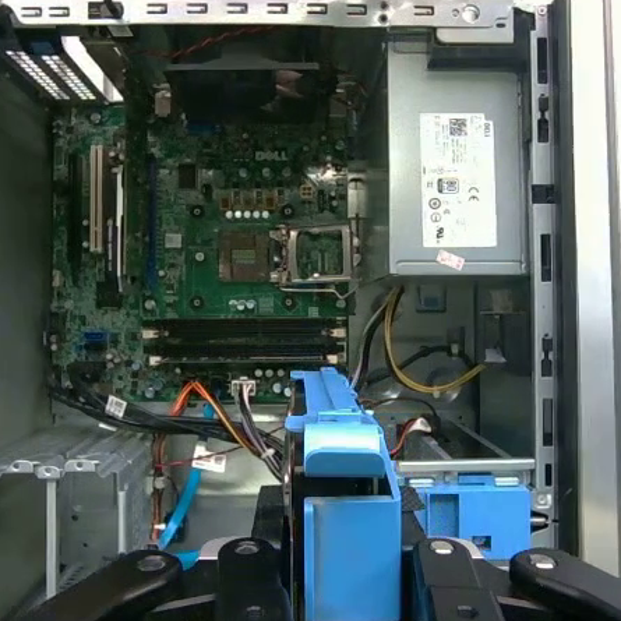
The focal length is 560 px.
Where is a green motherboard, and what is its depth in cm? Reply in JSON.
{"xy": [176, 212], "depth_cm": 45.6}
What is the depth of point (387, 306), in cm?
43.9
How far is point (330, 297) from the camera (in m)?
0.455
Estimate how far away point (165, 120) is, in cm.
45.1
